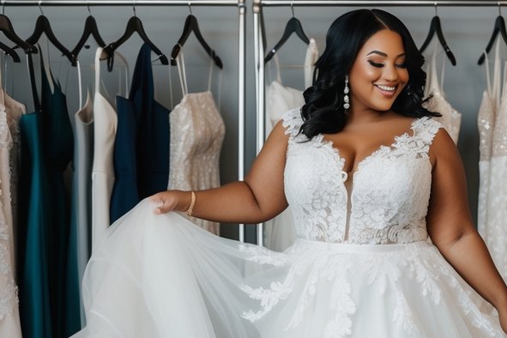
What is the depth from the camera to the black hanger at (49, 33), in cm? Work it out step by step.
Edge pixels: (27, 38), (76, 62)
Actual size parallel to the image plane ≈ 19.9 cm
Apparent size = √((76 − 27)² + (62 − 38)²) = 55 px
Focal length ≈ 960 px
Depth = focal length × actual size ÷ apparent size = 960 × 19.9 ÷ 55 = 347.3 cm
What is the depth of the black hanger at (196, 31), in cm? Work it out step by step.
Edge pixels: (190, 11), (221, 69)
Actual size parallel to the image plane ≈ 24.6 cm
Apparent size = √((221 − 190)² + (69 − 11)²) = 66 px
Depth = focal length × actual size ÷ apparent size = 960 × 24.6 ÷ 66 = 357.8 cm
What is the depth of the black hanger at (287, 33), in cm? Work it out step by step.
Edge pixels: (264, 60), (310, 40)
Actual size parallel to the image plane ≈ 18.9 cm
Apparent size = √((310 − 264)² + (60 − 40)²) = 50 px
Depth = focal length × actual size ÷ apparent size = 960 × 18.9 ÷ 50 = 362.9 cm
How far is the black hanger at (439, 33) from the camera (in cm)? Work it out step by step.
Edge pixels: (434, 5), (455, 65)
Actual size parallel to the image plane ≈ 23.8 cm
Apparent size = √((455 − 434)² + (65 − 5)²) = 64 px
Depth = focal length × actual size ÷ apparent size = 960 × 23.8 ÷ 64 = 357.0 cm
